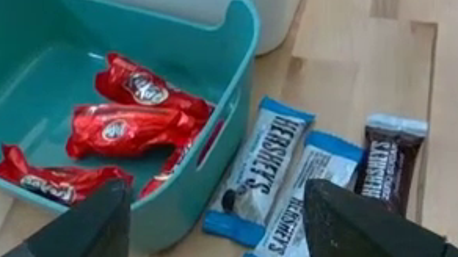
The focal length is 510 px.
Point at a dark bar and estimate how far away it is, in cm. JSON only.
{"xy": [391, 157], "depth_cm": 26.9}
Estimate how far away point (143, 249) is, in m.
0.260
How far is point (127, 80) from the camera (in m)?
0.317
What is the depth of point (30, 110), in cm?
35.3
